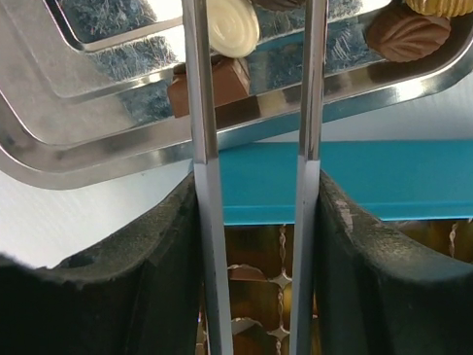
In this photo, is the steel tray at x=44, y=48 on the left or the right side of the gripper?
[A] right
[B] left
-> [B]
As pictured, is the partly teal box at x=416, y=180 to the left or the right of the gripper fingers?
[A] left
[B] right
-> [B]
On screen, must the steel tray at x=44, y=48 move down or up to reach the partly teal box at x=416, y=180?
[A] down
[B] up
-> [A]
